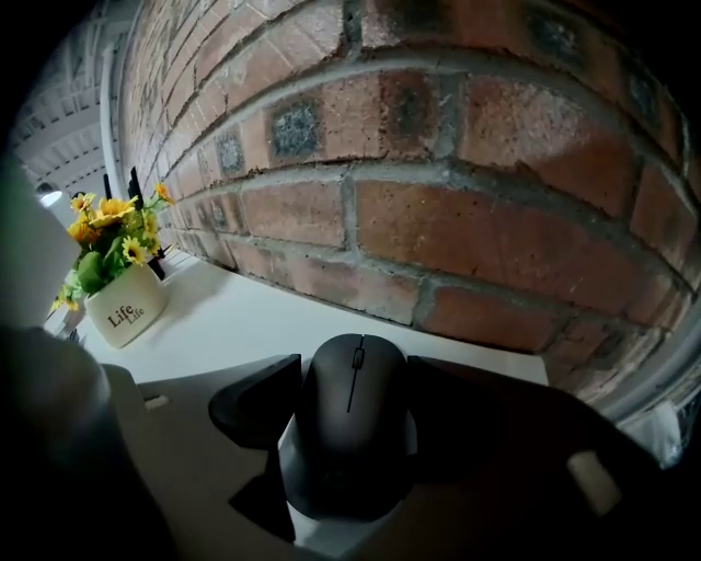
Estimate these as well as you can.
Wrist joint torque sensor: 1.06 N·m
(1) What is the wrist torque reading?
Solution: 1.06 N·m
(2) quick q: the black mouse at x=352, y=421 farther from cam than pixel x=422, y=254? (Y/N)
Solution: N
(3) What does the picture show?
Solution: A dark computer mouse sits between gripper fingers above a white surface, with a pot of yellow flowers to the left and a brick wall behind.
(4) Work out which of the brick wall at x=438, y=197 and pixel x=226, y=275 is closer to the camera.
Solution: brick wall at x=438, y=197
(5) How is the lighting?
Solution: Dim, with dark edges
